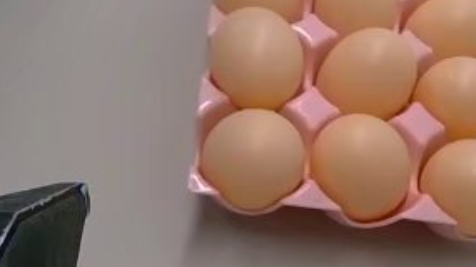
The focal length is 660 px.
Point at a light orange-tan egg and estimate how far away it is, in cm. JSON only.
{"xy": [361, 162], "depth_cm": 24.6}
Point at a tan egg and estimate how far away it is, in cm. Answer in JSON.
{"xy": [468, 176], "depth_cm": 25.1}
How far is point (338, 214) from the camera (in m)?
0.249
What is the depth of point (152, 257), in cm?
25.3
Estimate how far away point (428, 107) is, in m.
0.283
